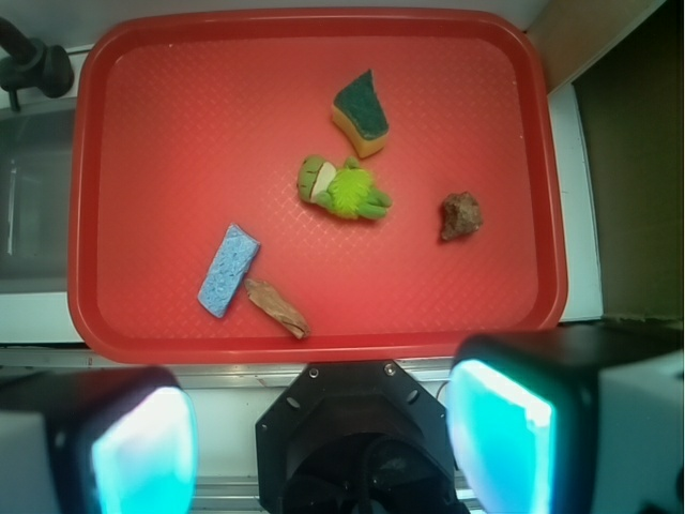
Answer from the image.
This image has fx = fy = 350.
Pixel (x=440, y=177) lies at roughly 30.3 cm from the camera.
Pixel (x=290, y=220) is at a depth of 29.8 cm.
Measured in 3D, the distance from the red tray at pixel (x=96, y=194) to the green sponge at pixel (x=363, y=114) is 23.8 cm.
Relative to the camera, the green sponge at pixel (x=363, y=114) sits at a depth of 28.3 cm.
